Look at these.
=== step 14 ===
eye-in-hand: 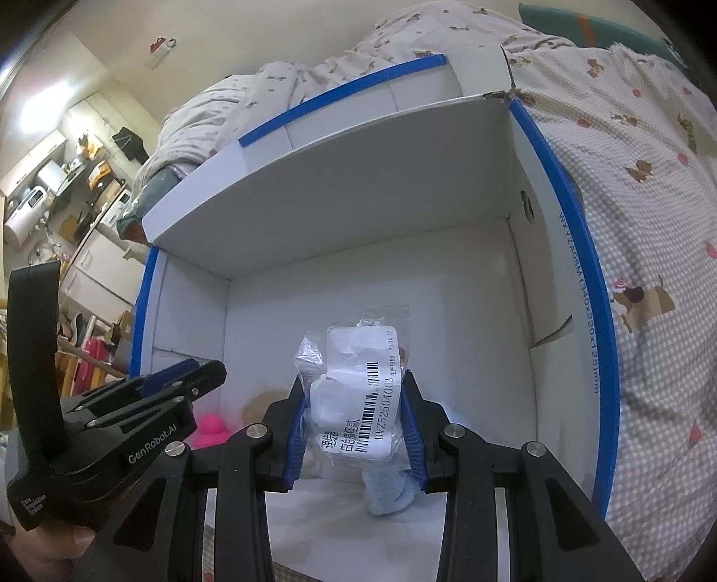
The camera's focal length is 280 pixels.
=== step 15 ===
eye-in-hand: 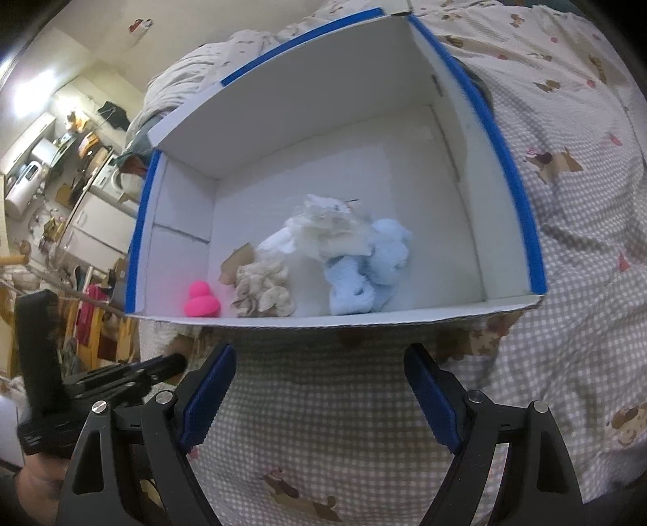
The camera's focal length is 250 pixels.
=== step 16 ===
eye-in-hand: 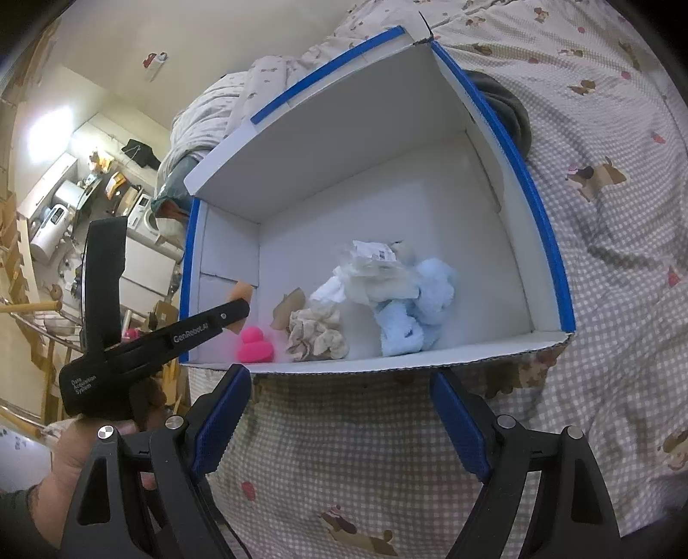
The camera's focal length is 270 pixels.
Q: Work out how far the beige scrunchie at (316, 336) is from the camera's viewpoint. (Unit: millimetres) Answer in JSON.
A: {"answer_mm": 266}
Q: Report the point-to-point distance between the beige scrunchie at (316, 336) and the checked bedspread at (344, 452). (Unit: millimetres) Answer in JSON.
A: {"answer_mm": 119}
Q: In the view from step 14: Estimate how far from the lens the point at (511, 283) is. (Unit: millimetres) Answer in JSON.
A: {"answer_mm": 188}
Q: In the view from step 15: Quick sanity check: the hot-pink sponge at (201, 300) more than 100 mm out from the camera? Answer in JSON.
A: {"answer": true}
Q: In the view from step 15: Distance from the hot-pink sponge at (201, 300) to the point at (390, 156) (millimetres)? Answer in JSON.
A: {"answer_mm": 268}
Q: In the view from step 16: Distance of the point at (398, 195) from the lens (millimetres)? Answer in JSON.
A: {"answer_mm": 262}
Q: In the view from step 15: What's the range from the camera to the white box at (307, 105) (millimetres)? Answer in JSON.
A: {"answer_mm": 223}
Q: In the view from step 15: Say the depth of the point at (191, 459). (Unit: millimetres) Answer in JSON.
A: {"answer_mm": 206}
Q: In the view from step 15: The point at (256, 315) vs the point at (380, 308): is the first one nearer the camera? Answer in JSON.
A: {"answer": false}
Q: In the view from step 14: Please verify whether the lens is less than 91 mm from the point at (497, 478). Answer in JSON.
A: {"answer": true}
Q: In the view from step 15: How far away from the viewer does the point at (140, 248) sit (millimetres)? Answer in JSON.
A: {"answer_mm": 231}
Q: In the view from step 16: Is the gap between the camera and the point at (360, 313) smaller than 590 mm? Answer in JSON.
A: {"answer": true}
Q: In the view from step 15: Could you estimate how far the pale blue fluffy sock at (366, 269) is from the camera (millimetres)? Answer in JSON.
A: {"answer_mm": 176}
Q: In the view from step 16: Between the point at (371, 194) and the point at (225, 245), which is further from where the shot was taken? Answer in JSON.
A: {"answer": "point at (225, 245)"}
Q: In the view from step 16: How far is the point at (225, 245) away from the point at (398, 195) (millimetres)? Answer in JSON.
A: {"answer_mm": 238}
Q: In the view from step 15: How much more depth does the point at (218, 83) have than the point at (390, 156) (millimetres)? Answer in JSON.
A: {"answer_mm": 131}
